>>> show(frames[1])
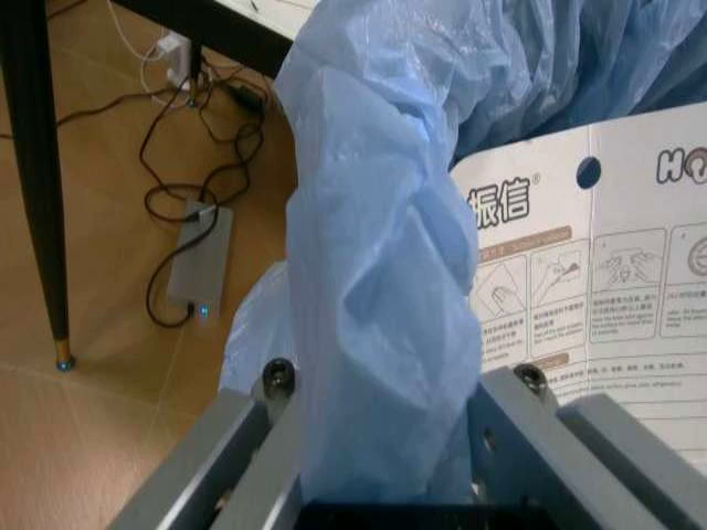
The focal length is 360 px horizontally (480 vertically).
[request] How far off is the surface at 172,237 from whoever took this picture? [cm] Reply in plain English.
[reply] The depth of the surface at 172,237 is 103.5cm.
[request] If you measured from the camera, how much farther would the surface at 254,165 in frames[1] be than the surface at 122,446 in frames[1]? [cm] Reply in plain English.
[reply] Subtracting the depth of the surface at 122,446 in frames[1] from that of the surface at 254,165 in frames[1] gives 46.7cm.
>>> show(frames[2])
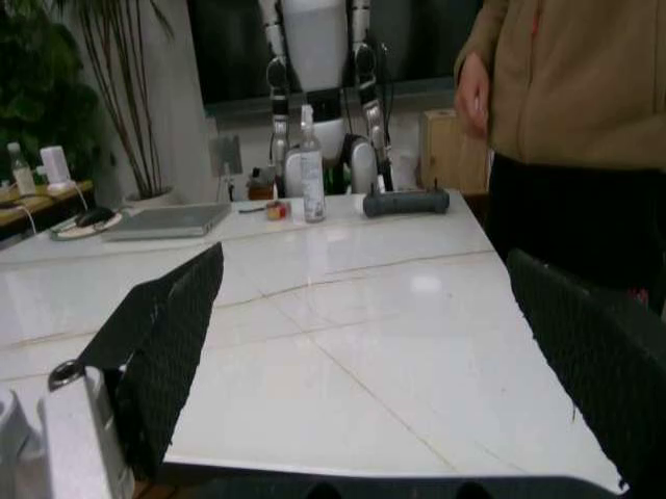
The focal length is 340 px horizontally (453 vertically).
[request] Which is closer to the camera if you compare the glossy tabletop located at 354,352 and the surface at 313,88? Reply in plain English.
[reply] Looking at the glossy tabletop located at 354,352 and the surface at 313,88, what sits nearer the lens is the glossy tabletop located at 354,352.
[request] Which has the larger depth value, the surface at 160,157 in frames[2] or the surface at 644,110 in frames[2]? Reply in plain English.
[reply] Between the surface at 160,157 in frames[2] and the surface at 644,110 in frames[2], the greater distance from the camera belongs to the surface at 160,157 in frames[2].
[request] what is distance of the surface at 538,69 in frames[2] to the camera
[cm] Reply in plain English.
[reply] The surface at 538,69 in frames[2] appears at a camera distance of 67.7cm.
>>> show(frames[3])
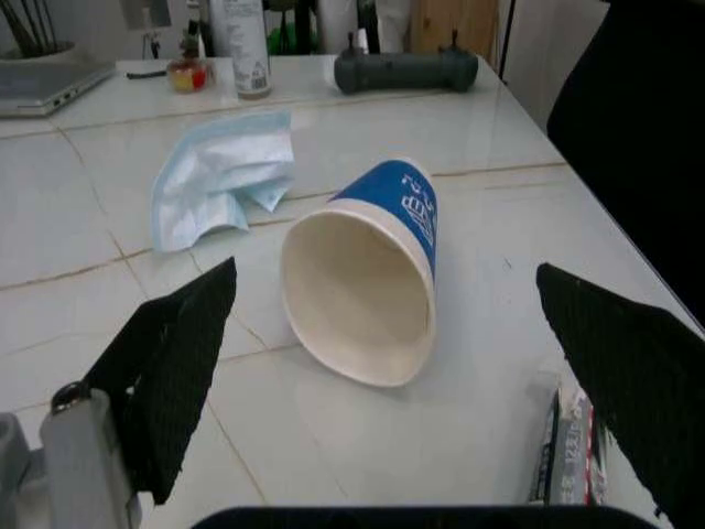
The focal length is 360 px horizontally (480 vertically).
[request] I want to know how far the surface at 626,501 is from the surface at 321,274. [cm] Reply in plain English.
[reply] The real-world distance between the surface at 626,501 and the surface at 321,274 is approximately 18.0cm.
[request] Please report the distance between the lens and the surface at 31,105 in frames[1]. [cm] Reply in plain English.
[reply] The distance from the camera to the surface at 31,105 in frames[1] is 44.9cm.
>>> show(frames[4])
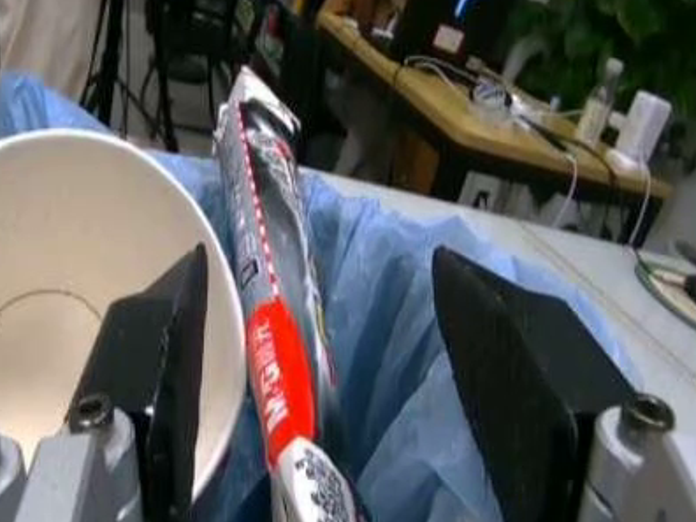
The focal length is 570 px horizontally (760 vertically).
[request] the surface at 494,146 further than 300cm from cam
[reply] no
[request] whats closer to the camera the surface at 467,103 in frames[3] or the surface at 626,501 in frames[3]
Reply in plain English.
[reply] When the surface at 467,103 in frames[3] and the surface at 626,501 in frames[3] are compared by distance to the camera, the closer is the surface at 626,501 in frames[3].
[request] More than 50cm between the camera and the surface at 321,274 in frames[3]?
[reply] no
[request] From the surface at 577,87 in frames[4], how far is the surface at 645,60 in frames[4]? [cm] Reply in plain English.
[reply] The segment joining the surface at 577,87 in frames[4] and the surface at 645,60 in frames[4] has a length of 26.2cm.
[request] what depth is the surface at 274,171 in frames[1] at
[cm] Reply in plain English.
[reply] The camera is separated from the surface at 274,171 in frames[1] by 127.5cm.
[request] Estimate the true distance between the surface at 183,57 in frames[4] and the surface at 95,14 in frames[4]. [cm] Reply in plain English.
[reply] The surface at 183,57 in frames[4] and the surface at 95,14 in frames[4] are 207.4cm apart.
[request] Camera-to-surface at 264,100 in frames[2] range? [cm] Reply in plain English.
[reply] The surface at 264,100 in frames[2] appears at a camera distance of 246.6cm.
